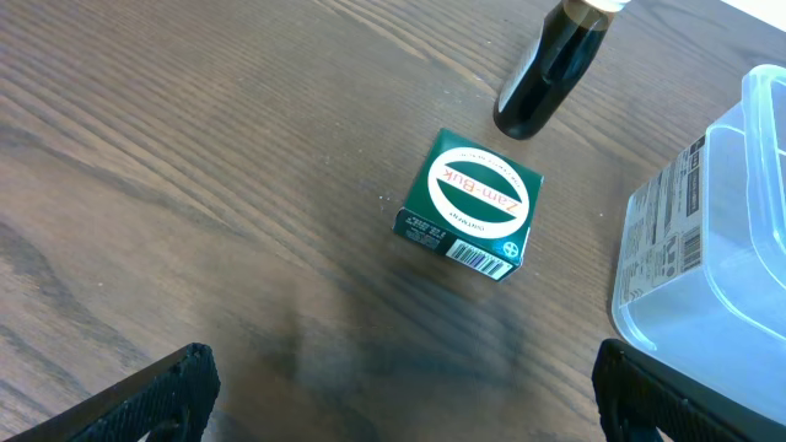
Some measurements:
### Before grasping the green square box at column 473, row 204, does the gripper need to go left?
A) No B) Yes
A)

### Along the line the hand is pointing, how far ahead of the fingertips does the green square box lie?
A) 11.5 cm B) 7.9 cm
A)

